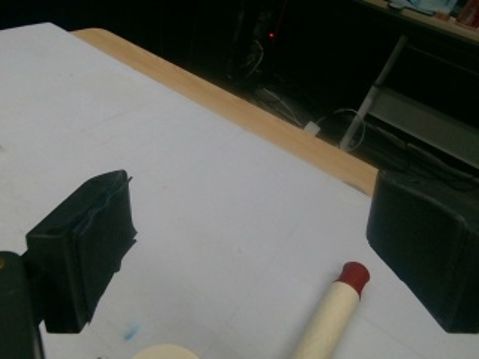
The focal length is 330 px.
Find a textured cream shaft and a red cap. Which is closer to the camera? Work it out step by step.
Textured cream shaft: pixel (333, 313), depth ≈ 22.8 cm
Red cap: pixel (355, 274), depth ≈ 25.2 cm
Comparison: 22.8 < 25.2
Answer: textured cream shaft
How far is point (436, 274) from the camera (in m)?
0.074
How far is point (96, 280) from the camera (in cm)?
7.5
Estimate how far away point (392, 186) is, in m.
0.088
